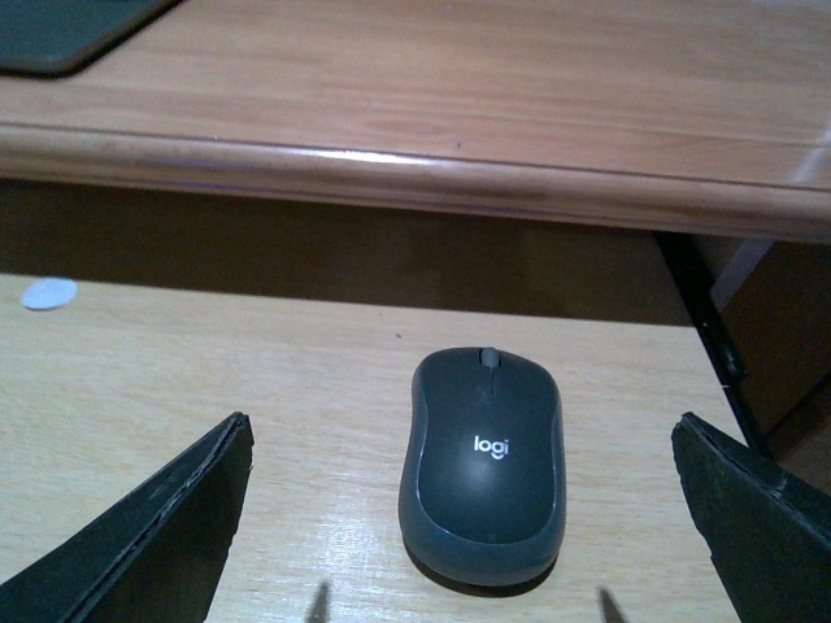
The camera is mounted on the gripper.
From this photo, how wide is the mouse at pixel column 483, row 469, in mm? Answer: 55 mm
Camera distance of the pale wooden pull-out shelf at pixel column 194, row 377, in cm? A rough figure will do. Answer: It's about 23 cm away.
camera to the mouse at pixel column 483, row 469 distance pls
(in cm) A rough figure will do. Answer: I'd estimate 17 cm.
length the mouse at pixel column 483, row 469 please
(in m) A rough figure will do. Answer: It measures roughly 0.09 m.
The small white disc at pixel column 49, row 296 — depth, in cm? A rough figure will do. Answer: 25 cm.
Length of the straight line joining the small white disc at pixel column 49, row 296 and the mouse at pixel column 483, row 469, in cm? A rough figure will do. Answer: That's roughly 22 cm.
